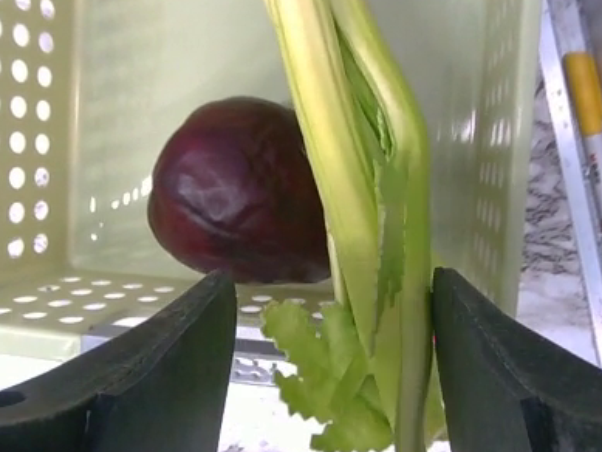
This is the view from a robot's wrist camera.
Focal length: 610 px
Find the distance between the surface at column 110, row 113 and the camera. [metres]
around 0.290 metres

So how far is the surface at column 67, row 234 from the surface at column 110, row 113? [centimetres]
around 6.0 centimetres

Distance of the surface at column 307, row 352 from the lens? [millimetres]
around 173 millimetres

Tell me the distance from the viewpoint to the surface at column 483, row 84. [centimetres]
around 24.8 centimetres

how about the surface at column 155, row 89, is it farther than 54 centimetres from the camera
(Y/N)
N

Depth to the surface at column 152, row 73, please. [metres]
around 0.284 metres

